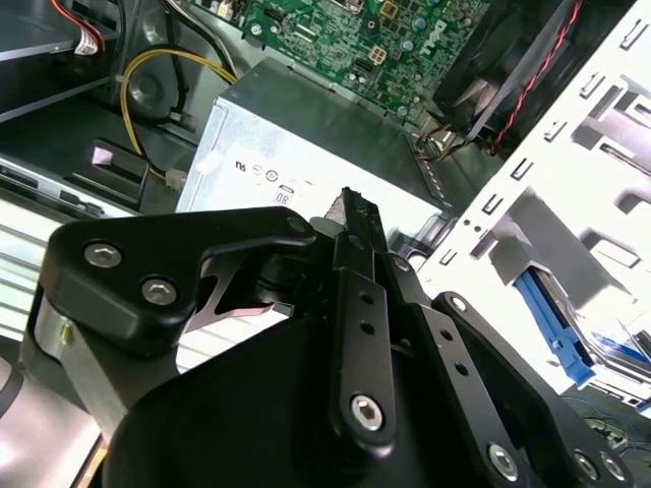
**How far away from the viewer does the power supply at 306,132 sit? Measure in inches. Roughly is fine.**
Approximately 8 in

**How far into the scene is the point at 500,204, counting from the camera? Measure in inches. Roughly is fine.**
Approximately 8 in

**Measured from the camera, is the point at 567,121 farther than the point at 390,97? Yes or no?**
No

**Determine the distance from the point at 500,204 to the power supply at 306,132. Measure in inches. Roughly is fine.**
Approximately 4 in

